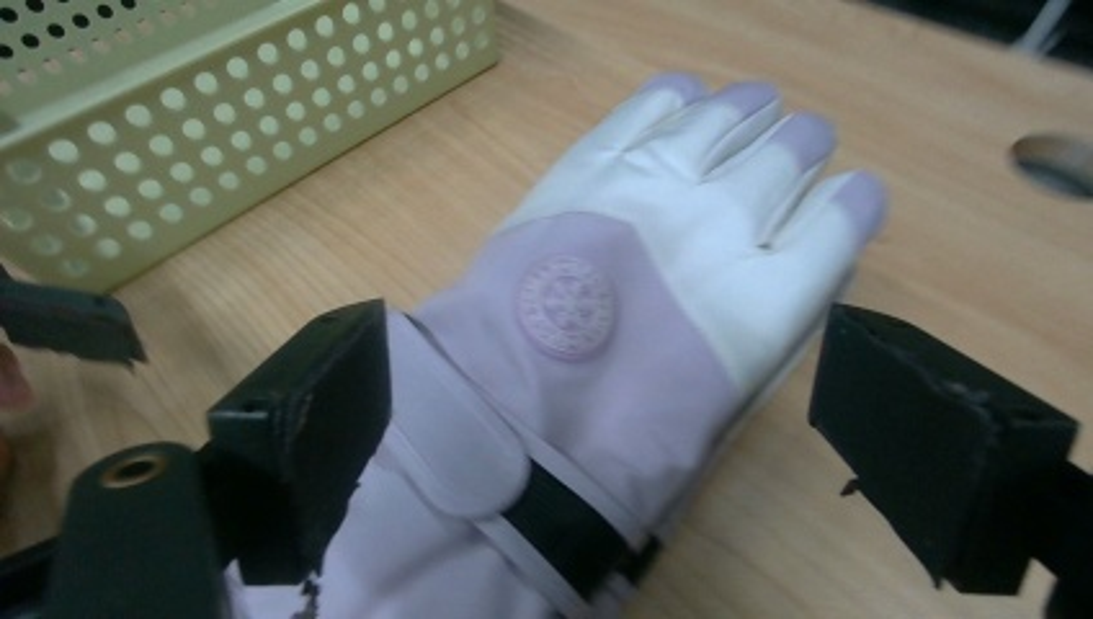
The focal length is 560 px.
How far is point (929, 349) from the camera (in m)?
0.077
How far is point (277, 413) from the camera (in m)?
0.064
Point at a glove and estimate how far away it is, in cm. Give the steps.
Position in the image: (627, 315)
Endpoints: (453, 284), (706, 462)
Apparent size = sqrt((706 - 453)^2 + (462 - 284)^2) = 309 px
Physical size: about 8.7 cm
Depth = focal length * physical size / apparent size = 560 * 8.7 / 309 = 15.8 cm
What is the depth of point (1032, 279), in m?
0.237
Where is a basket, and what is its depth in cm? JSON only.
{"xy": [179, 101], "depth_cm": 23.7}
